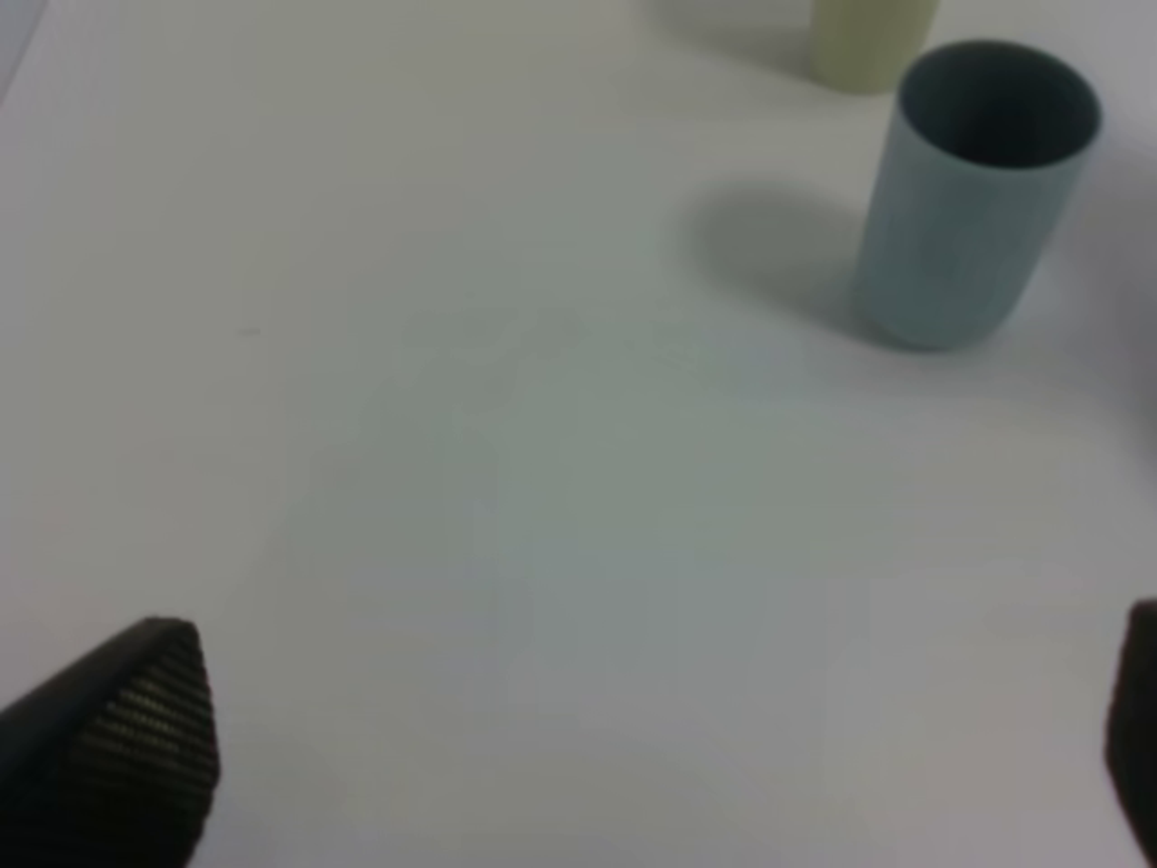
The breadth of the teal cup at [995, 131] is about 0.066 metres.
